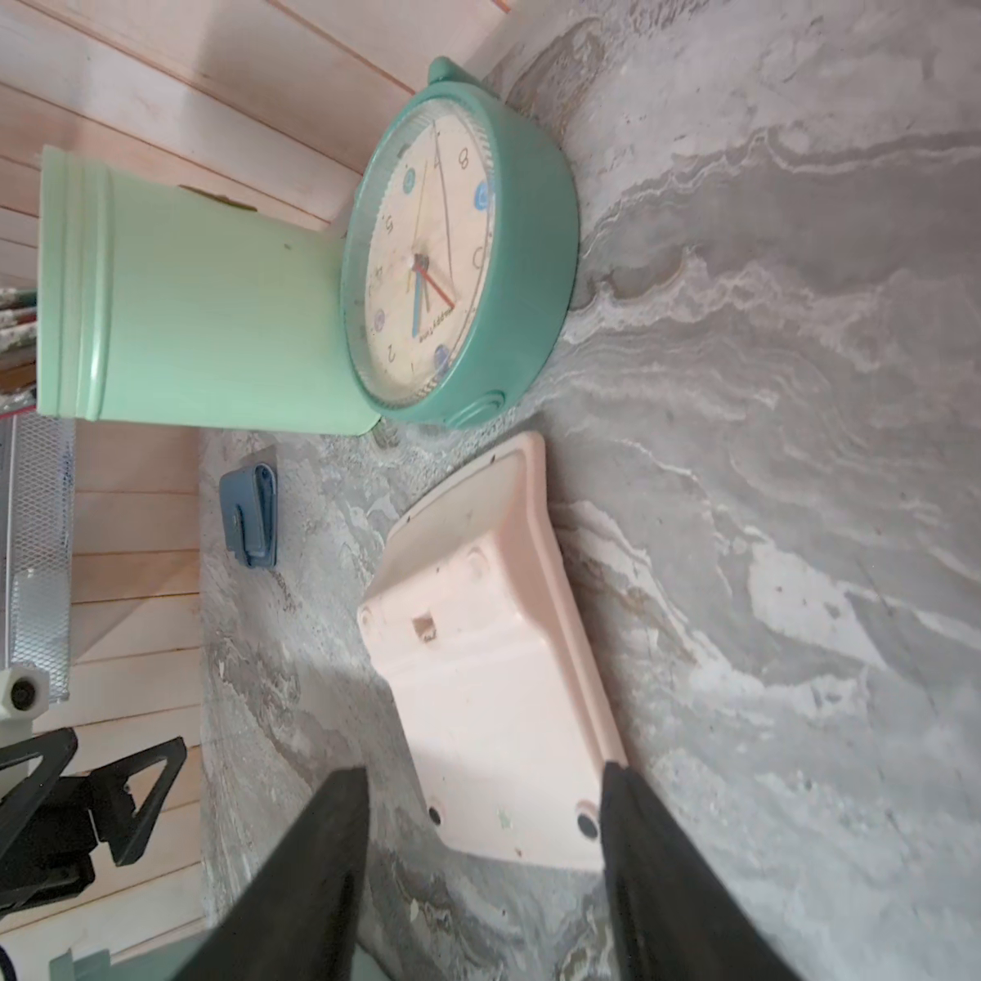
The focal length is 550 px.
(1) Project the fingertip-to-pink calculator at (482,661) vector onto the approach axis: how long is it (centimetres)? Just the number.
Solution: 9.3
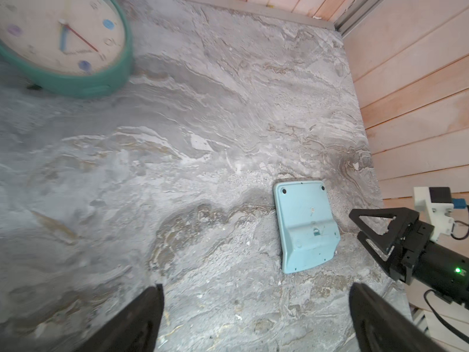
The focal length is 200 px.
(2) Project the fingertip-to-clock at (56,42) vector onto the approach axis: how long is it (centimetres)? Just the number.
Solution: 17.7
